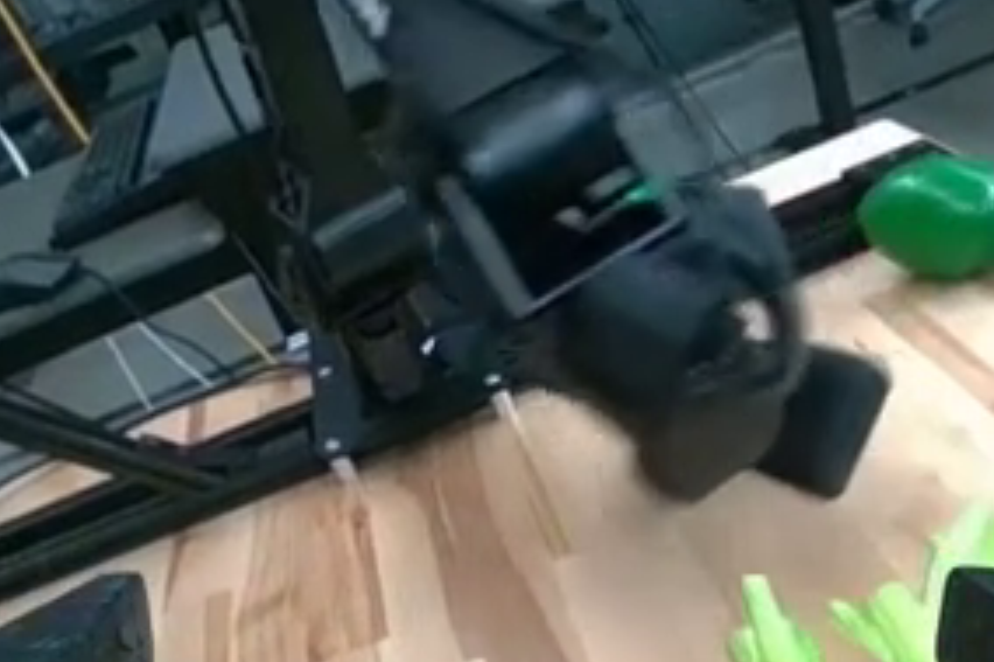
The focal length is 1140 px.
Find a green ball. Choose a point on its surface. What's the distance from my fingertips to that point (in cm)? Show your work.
Where the fingertips would meet: at (567, 614), depth: about 10.9 cm
Green ball: at (943, 211), depth: about 62.4 cm
Forward = object depth - fingertip depth = 62.4 - 10.9 = 51.5 cm
Right of the fingertips: about 25.8 cm
Down from the fingertips: about -13.3 cm
Distance = sqrt(forward^2 + right^2 + down^2) = sqrt(51.5^2 + 25.8^2 + (-13.3)^2) = 59.1 cm
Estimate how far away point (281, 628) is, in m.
0.593
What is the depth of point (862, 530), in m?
0.500
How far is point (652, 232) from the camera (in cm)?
40.0
